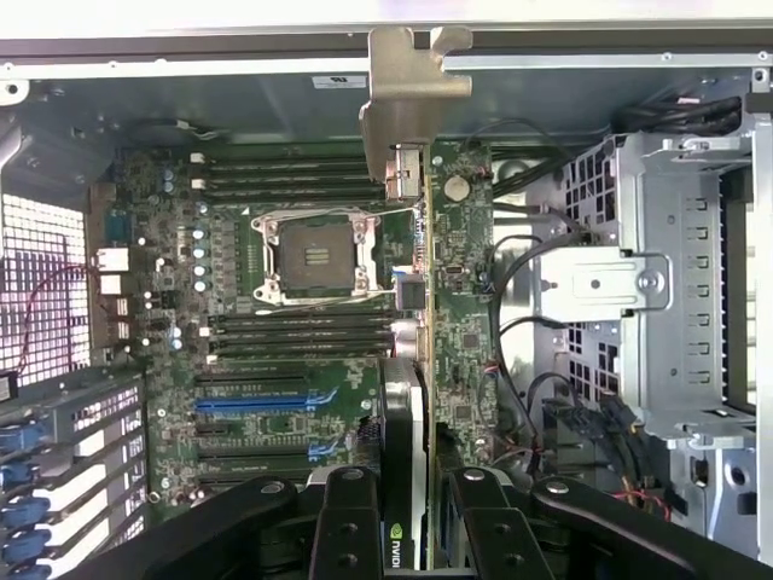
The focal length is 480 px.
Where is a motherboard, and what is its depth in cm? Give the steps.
Position in the image: (302, 351)
Edges: (115, 335), (486, 319)
Apparent size = √((486 − 115)² + (335 − 319)²) = 371 px
True size ≈ 29.2 cm
Depth = focal length × true size ÷ apparent size = 480 × 29.2 ÷ 371 = 37.8 cm
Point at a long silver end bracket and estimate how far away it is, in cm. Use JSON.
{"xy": [406, 86], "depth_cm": 12.4}
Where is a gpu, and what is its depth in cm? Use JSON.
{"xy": [411, 410], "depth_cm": 13.1}
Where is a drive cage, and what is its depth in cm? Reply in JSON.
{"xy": [652, 290], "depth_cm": 30.9}
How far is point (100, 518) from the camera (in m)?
0.318
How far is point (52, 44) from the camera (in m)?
0.227
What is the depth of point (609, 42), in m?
0.238
